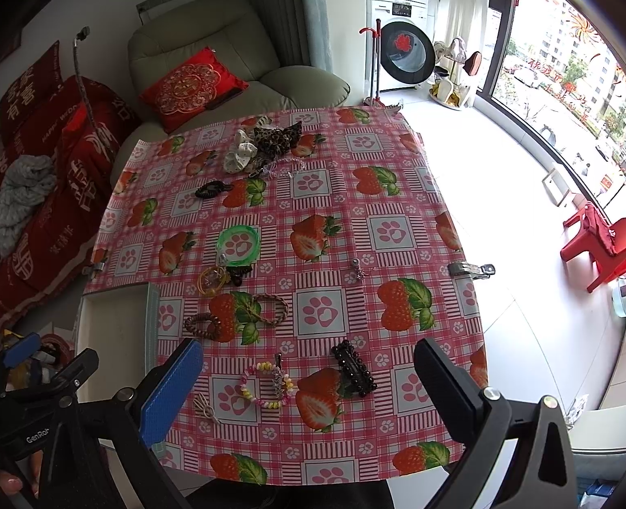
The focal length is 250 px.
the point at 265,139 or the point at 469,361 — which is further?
the point at 265,139

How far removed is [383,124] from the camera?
1.809ft

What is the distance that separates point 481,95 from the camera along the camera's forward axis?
1528 mm

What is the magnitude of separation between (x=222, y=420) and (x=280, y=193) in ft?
1.297

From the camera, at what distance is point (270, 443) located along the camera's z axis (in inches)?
10.19

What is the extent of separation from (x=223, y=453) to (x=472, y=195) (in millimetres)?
1497

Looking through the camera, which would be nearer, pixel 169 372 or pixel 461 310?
pixel 169 372

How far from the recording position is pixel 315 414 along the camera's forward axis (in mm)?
277

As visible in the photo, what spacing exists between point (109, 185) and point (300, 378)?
1.116 m

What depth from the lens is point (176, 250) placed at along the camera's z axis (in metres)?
0.412

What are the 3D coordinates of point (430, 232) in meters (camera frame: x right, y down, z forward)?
(0.202, -0.039, 0.397)

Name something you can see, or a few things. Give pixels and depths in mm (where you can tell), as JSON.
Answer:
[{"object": "black hair clip", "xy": [353, 368], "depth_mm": 296}, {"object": "pastel bead bracelet", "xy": [267, 385]}, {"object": "green bangle", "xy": [238, 243]}, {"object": "brown bead bracelet", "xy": [203, 325]}]

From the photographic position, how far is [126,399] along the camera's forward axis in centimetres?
5.7

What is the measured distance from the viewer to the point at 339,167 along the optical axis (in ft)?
1.563

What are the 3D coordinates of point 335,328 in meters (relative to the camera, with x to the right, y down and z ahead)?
(0.031, 0.102, 0.332)

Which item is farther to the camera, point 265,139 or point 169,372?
point 265,139

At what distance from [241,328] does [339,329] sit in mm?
140

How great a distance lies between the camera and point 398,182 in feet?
1.492
